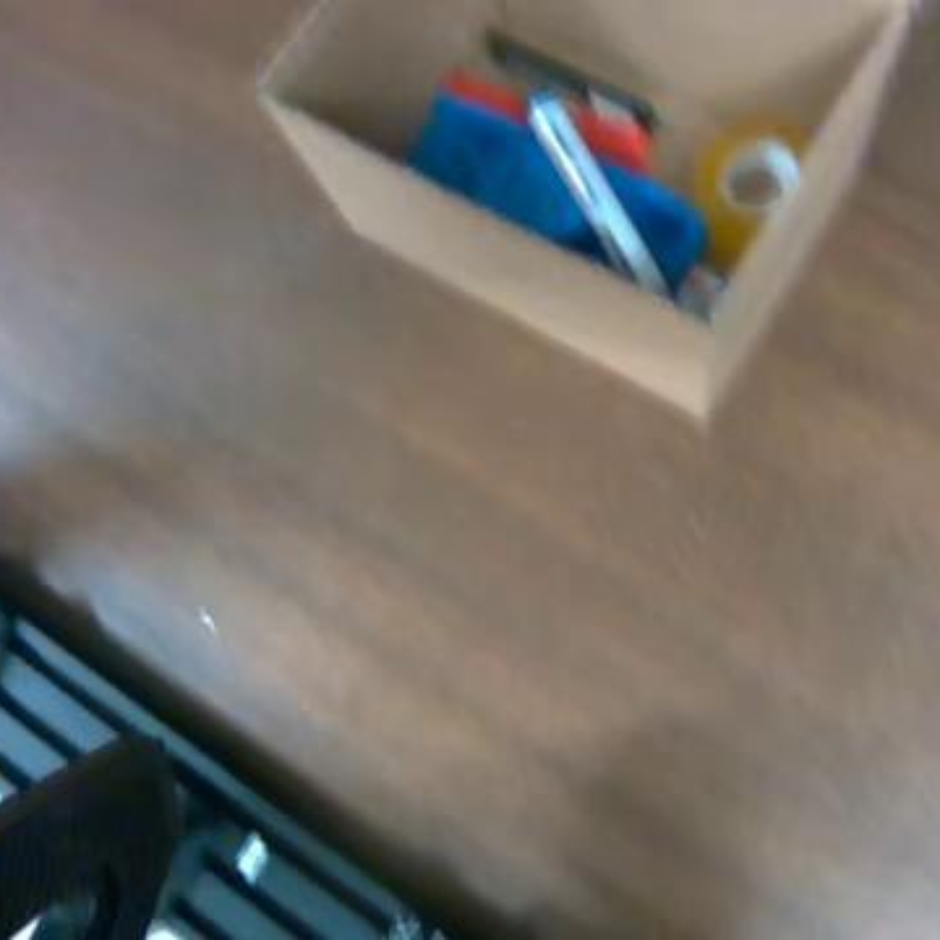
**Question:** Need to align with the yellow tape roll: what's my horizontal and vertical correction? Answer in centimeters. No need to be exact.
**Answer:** Correction is 7 cm to the right and 4 cm up.

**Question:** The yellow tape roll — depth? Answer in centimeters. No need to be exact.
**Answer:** The camera is 38 cm from the yellow tape roll.

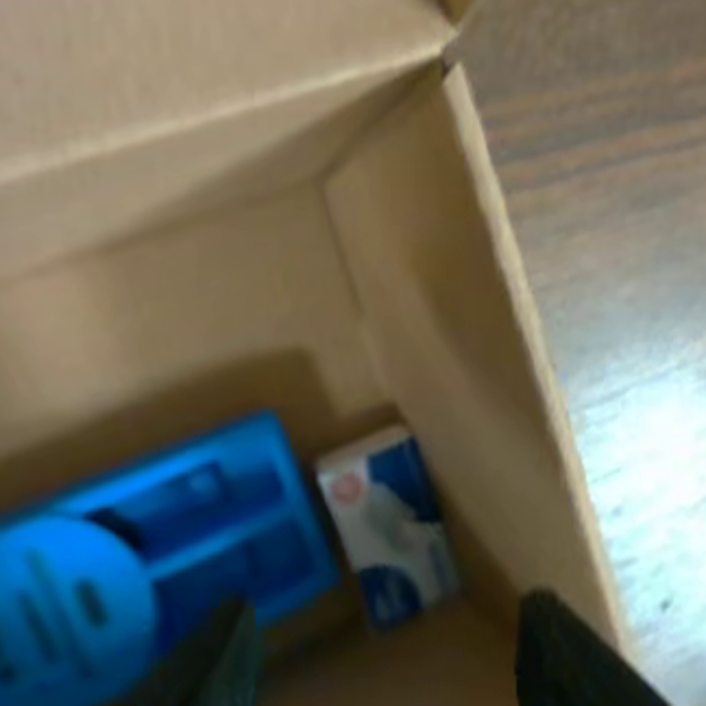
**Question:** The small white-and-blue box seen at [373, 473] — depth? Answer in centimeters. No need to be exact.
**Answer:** The camera is 20 cm from the small white-and-blue box.

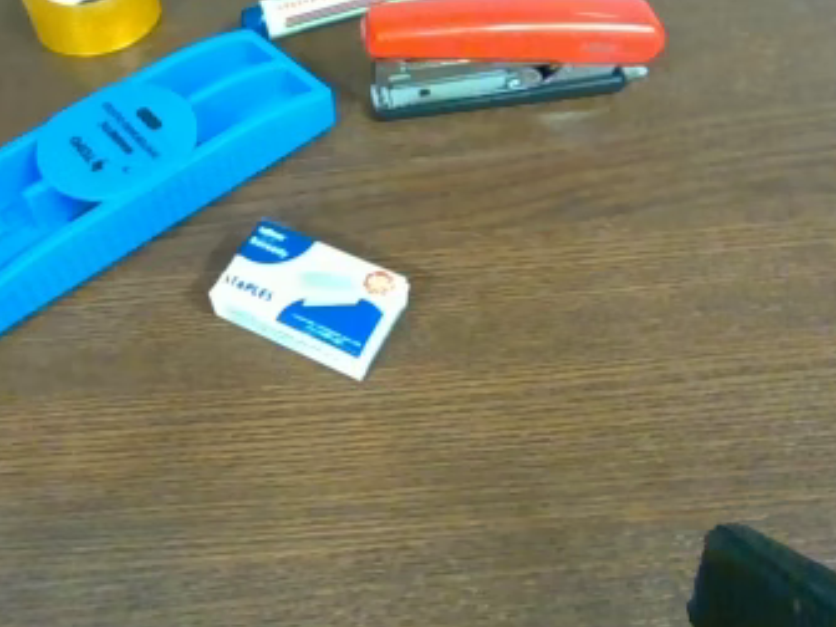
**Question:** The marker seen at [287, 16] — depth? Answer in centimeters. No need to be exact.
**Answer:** The camera is 32 cm from the marker seen at [287, 16].

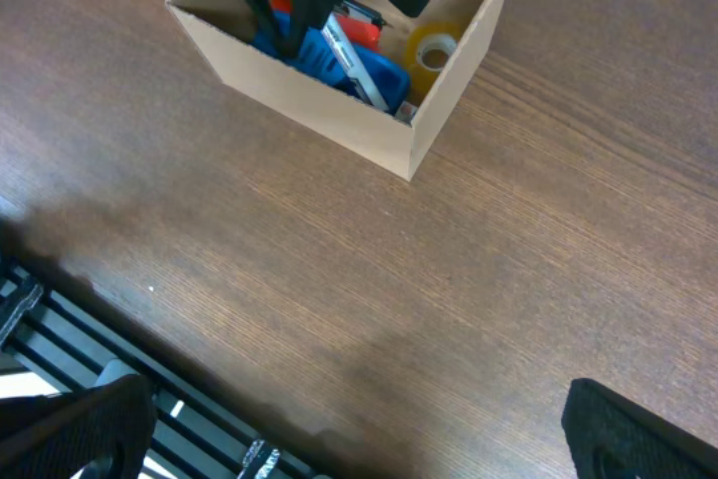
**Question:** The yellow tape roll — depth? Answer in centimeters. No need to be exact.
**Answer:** The camera is 36 cm from the yellow tape roll.

